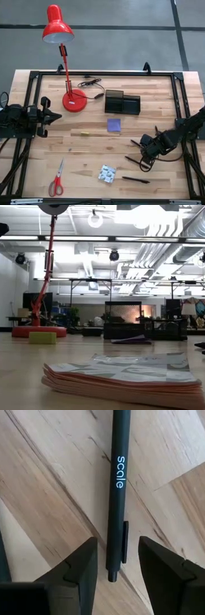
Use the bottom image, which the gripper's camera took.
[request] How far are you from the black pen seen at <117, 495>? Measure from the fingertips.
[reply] 0.030 metres, roughly.
